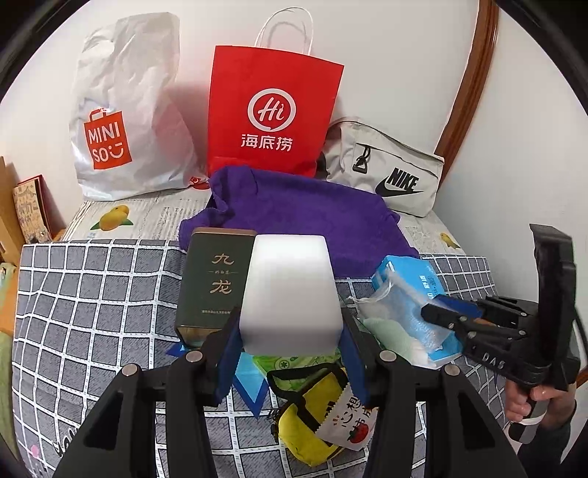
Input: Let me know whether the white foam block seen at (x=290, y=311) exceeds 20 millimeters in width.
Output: Yes
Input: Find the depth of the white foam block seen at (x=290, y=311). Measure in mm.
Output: About 104 millimeters
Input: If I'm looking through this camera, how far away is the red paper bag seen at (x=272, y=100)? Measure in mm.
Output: About 324 millimeters
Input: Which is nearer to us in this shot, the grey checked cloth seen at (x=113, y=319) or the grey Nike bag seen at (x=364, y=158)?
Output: The grey checked cloth
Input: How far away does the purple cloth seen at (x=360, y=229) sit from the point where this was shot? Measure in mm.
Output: About 400 millimeters
